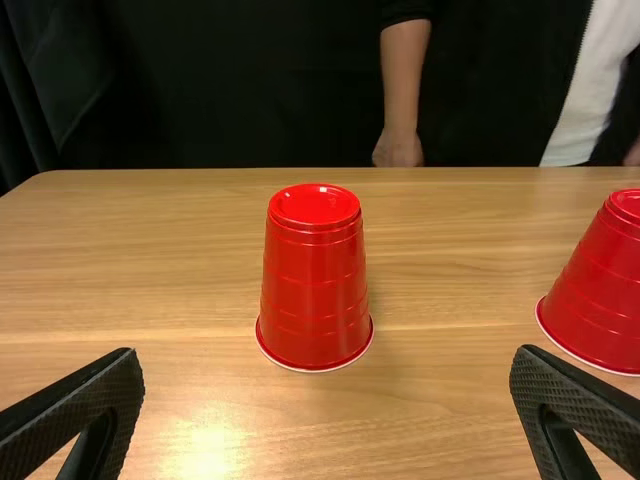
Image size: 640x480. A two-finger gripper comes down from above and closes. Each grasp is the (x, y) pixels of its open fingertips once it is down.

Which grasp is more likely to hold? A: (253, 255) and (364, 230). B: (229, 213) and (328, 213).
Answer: A

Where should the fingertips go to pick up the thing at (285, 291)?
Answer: [[251, 249], [379, 251]]

